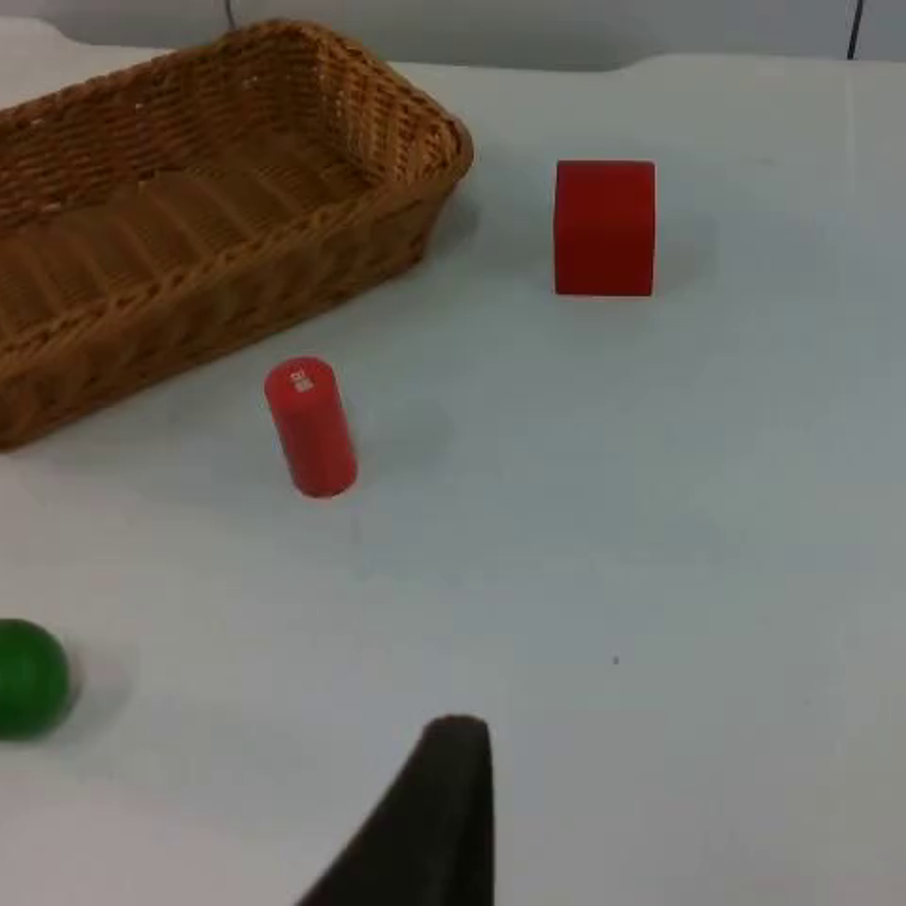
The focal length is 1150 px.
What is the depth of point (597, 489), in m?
0.51
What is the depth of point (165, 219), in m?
0.63
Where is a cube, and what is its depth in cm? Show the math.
Pixel: (604, 227)
Edge pixels: (604, 161), (604, 295)
Span in pixels = 295 − 161 = 134 px
Real span ≈ 6.5 cm
Distance from the camera = focal length × real span ÷ span in pixels = 1150 × 6.5 ÷ 134 = 55.8 cm
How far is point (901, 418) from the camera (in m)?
0.53
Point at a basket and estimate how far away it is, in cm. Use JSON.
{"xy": [167, 208], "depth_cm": 63.9}
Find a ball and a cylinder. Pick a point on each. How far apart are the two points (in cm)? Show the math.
Ball: pixel (6, 678), depth ≈ 40.9 cm
Cylinder: pixel (310, 425), depth ≈ 47.0 cm
Difference in the image plane ≈ 13.2 cm
Depth difference = 47.0 − 40.9 = 6.1 cm
Total distance = √(difference in the image plane² + depth difference²) = √(13.2² + 6.1²) = 14.5 cm
